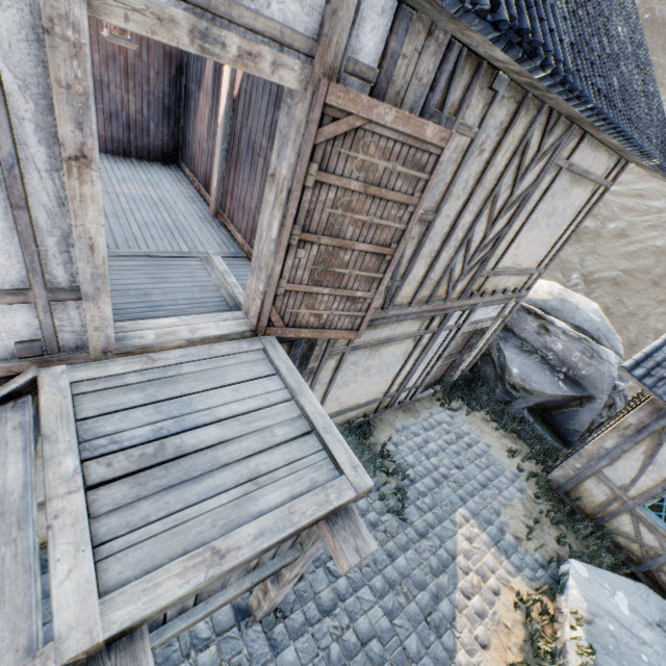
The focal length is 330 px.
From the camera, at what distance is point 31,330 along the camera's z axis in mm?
2297

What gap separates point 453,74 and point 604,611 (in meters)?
7.62

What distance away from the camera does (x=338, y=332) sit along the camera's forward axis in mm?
3727

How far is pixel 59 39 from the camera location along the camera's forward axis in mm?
1493

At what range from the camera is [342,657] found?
13.3 feet

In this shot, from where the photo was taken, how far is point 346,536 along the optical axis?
7.61 ft

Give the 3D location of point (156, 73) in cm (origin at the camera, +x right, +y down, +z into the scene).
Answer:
(-305, -449, 575)

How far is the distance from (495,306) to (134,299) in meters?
6.49

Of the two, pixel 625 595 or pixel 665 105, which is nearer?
pixel 625 595

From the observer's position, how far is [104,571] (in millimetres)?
1683

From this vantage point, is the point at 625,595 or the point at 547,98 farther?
the point at 625,595

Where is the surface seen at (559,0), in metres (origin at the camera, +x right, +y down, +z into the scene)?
(1.97, -2.89, 2.90)

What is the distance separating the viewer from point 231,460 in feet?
7.66

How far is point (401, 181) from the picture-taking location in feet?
9.09

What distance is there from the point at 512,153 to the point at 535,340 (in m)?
6.18

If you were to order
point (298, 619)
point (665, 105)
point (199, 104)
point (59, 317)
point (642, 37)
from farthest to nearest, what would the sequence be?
point (665, 105), point (642, 37), point (199, 104), point (298, 619), point (59, 317)

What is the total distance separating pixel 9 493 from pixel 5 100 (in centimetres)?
208

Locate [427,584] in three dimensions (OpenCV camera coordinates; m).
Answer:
(1.41, 3.77, 4.99)

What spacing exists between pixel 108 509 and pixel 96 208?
1749mm

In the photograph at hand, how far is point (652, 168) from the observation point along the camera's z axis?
5.08 meters

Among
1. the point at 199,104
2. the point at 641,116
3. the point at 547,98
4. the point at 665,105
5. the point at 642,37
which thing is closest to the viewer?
the point at 547,98

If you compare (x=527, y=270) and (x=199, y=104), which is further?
(x=527, y=270)

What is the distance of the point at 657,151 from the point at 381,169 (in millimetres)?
5104
